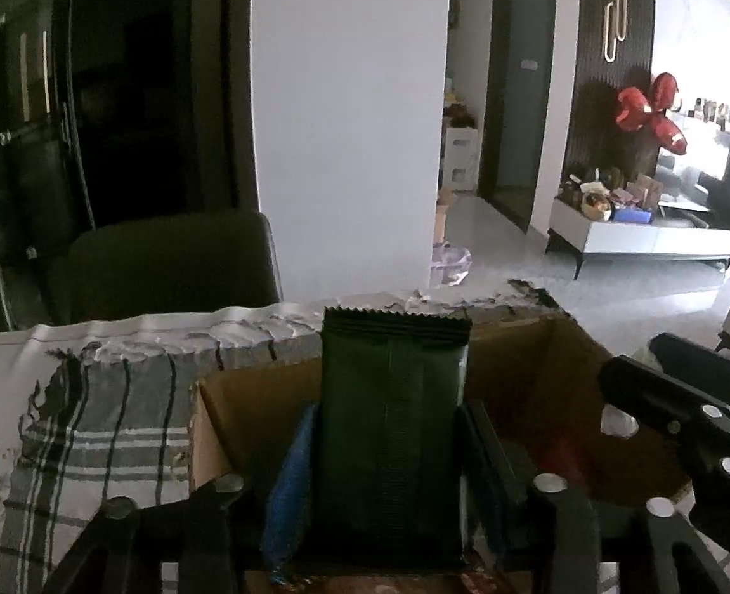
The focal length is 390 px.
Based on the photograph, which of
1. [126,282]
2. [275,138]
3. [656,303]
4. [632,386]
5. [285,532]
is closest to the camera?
[285,532]

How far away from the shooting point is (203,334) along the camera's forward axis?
0.466 meters

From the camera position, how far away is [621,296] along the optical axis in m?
1.936

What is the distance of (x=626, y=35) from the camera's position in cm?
160.7

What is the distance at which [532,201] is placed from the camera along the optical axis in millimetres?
2609

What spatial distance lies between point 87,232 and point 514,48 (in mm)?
3178

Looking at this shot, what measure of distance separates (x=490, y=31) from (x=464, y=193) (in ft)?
4.988

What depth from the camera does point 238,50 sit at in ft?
3.070

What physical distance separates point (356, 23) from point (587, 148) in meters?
1.789

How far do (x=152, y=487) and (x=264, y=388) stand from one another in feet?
0.650

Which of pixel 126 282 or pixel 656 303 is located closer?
pixel 126 282

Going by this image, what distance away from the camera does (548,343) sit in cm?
24.9

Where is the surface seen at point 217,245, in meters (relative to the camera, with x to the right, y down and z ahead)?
(-0.219, -0.077, 0.547)

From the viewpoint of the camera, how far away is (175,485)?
0.285 meters

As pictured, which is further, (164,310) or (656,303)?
(656,303)

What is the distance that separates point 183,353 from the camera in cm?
43.6

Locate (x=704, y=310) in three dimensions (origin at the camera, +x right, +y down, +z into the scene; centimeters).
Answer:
(220.1, 6.5, 183.0)

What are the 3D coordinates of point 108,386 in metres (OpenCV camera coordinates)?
(-0.305, 0.102, 0.381)

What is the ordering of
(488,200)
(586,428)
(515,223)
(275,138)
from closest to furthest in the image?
(586,428), (275,138), (515,223), (488,200)

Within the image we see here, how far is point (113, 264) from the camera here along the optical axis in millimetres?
525

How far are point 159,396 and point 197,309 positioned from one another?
0.648ft

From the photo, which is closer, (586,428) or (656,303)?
(586,428)

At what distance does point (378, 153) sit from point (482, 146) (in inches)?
92.66
